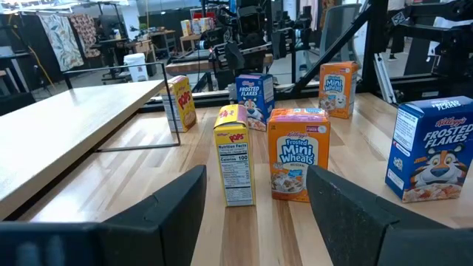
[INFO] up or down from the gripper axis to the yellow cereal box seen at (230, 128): down
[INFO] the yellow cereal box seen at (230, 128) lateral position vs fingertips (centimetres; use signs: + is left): +1.9
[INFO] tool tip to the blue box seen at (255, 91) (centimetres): 42.7
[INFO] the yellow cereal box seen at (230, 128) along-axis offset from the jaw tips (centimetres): 17.4
